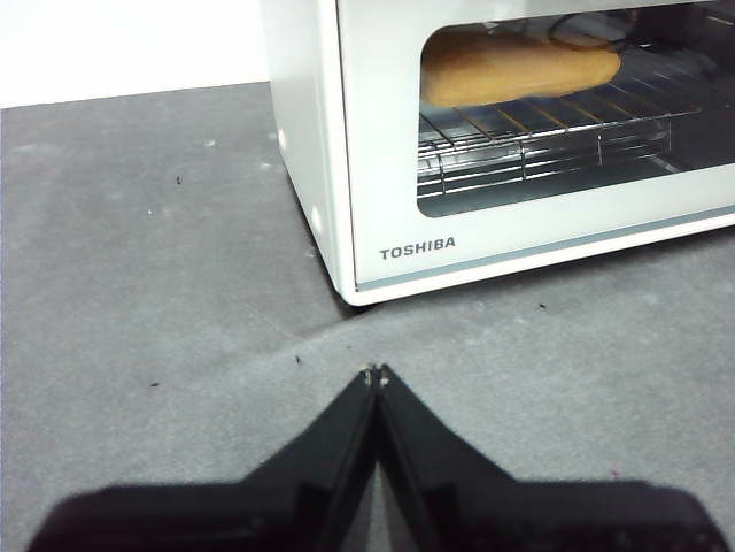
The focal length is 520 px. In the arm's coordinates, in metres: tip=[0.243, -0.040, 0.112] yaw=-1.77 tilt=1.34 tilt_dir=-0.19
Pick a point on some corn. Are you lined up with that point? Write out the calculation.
Corn: pixel (517, 68)
Going straight down, the gripper lands: below the image
Error right in the image ≈ 0.085 m
Error up in the image ≈ 0.247 m
Image right, in the arm's axes = (cos(yaw), sin(yaw)) = (cos(-1.77), sin(-1.77)) = (-0.198, -0.980)
Image up, in the arm's axes = (-sin(yaw), cos(yaw)) = (0.980, -0.198)
Move = error right * image right + error up * image up = 0.085 * (-0.198, -0.980) + 0.247 * (0.980, -0.198) = (0.225, -0.132) m
New position = tip + move = (0.243, -0.040) + (0.225, -0.132) = (0.468, -0.172) m
Length of the move = sqrt(0.225^2 + (-0.132)^2) = 0.261 m
Lined up (within 0.02 m)? 0.261 >= 0.02, so no
